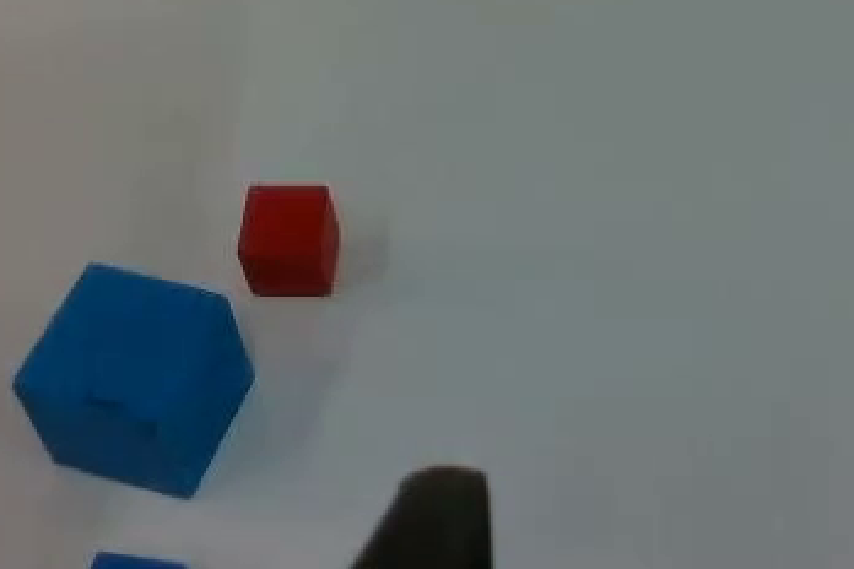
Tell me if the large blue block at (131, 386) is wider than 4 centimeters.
yes

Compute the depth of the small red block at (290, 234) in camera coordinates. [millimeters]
about 531 millimeters

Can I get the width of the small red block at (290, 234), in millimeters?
about 35 millimeters

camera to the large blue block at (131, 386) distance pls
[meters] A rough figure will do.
about 0.46 meters

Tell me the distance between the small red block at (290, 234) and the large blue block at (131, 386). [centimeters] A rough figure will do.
about 9 centimeters

